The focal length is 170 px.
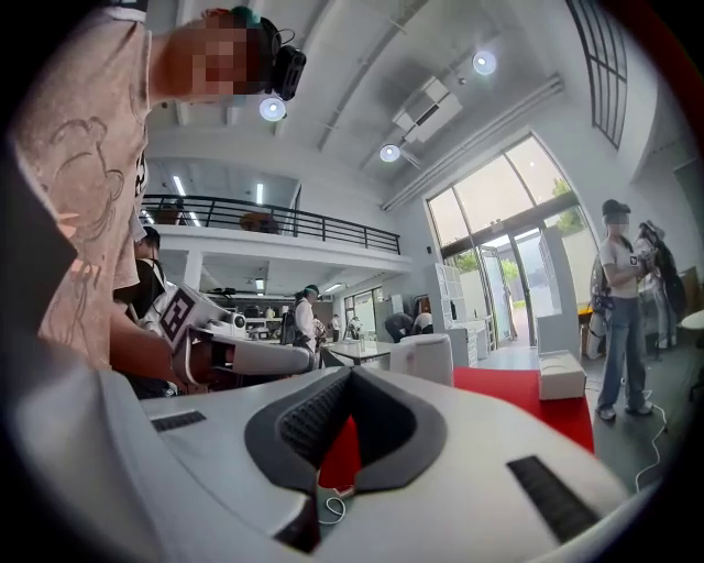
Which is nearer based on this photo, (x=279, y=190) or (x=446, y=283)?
(x=446, y=283)

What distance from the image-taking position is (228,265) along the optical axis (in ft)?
10.469

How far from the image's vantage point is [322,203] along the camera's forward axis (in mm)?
3832

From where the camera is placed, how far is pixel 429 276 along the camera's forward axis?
2.654m

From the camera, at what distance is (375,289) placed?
536.5cm

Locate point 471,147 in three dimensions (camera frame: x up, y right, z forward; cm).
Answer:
(292.0, 263.1, 262.0)

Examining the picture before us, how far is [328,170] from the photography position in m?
3.892

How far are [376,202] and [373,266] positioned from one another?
2.127 meters

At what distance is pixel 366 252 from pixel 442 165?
2792mm

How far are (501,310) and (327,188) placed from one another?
15.981ft

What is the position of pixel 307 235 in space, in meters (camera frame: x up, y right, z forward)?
(0.970, -0.987, 3.535)

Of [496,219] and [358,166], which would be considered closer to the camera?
[496,219]

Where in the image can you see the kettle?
[281,313]

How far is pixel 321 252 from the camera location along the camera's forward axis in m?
3.176

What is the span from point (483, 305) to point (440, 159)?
3.359 m

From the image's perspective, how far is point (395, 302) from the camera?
13.192 ft

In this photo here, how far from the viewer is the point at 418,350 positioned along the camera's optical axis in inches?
13.95

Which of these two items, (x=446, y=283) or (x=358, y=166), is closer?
(x=446, y=283)
